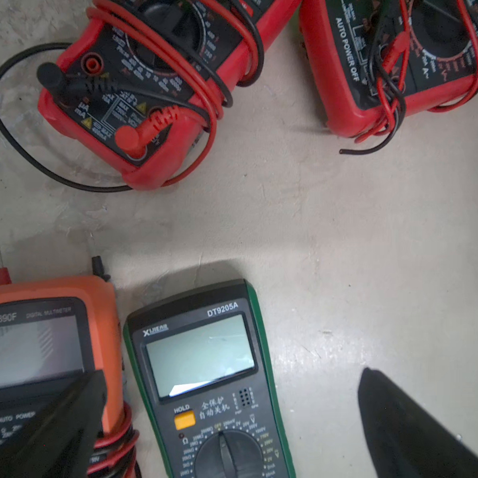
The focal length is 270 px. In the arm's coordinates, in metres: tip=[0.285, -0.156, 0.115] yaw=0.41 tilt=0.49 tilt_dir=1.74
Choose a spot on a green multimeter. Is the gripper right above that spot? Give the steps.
Green multimeter: at (196, 339)
Going straight down, the gripper lands at: (219, 320)
Gap right in the picture ≈ -0.013 m
Gap up in the picture ≈ -0.011 m
Picture right, in the arm's axes = (cos(yaw), sin(yaw)) = (cos(0.41), sin(0.41)) = (0.917, 0.399)
Picture up, in the arm's axes = (-sin(yaw), cos(yaw)) = (-0.399, 0.917)
Move = gap right * picture right + gap up * picture up = -0.013 * (0.917, 0.399) + (-0.011) * (-0.399, 0.917) = (-0.008, -0.015) m
New position = tip + move = (0.285, -0.156) + (-0.008, -0.015) = (0.277, -0.171) m
Length of the move = sqrt((-0.008)^2 + (-0.015)^2) = 0.017 m
Lined up (within 0.02 m)? 0.017 < 0.02, so yes
